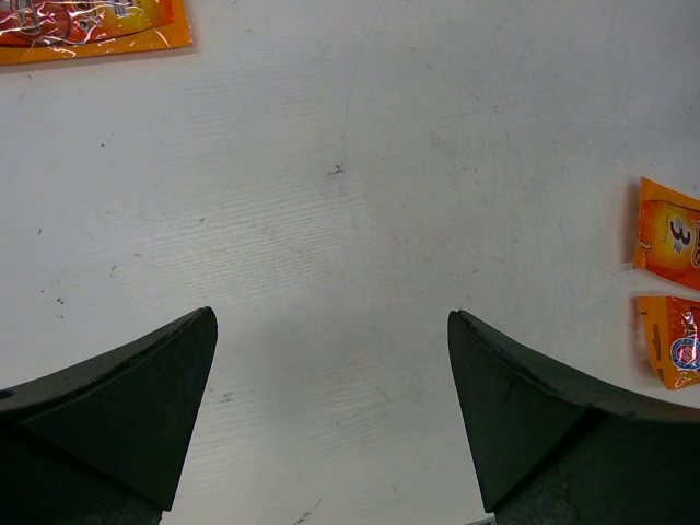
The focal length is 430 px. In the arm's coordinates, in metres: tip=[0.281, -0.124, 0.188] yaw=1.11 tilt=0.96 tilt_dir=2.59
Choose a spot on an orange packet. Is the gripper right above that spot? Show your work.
Orange packet: pixel (672, 317)
Spot straight below the gripper: (315, 306)
Offset right in the picture ≈ 0.281 m
Offset up in the picture ≈ -0.007 m
Picture right, in the arm's axes = (cos(yaw), sin(yaw)) = (cos(1.11), sin(1.11)) = (0.445, 0.896)
Picture up, in the arm's axes = (-sin(yaw), cos(yaw)) = (-0.896, 0.445)
Move = offset right × picture right + offset up × picture up = 0.281 × (0.445, 0.896) + (-0.007) × (-0.896, 0.445) = (0.131, 0.249) m
Target = tip + move = (0.281, -0.124) + (0.131, 0.249) = (0.412, 0.125) m
Distance to move = √(0.131² + 0.249²) = 0.281 m
Lined up (within 0.02 m)? 0.281 ≥ 0.02, so no
